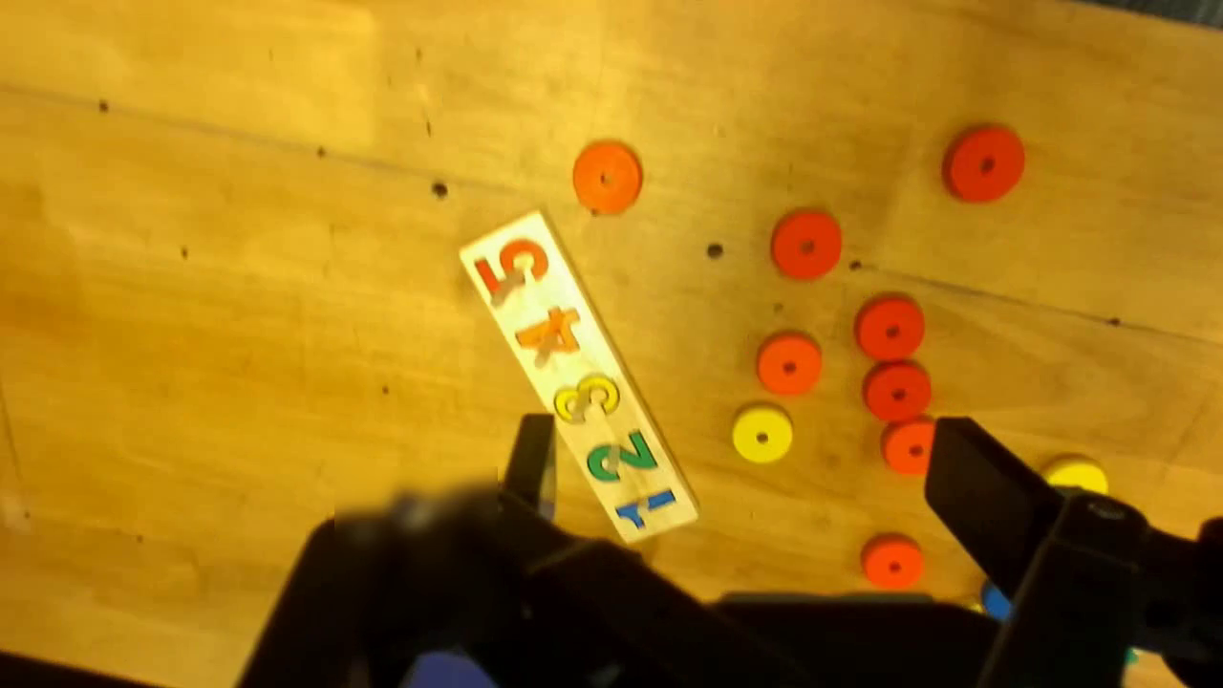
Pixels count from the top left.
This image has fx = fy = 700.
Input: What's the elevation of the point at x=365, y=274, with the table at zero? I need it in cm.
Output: Measured up from the table, the point at x=365, y=274 is at 0.0 cm.
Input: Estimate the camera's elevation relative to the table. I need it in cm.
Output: The camera is 38.9 cm above the table.
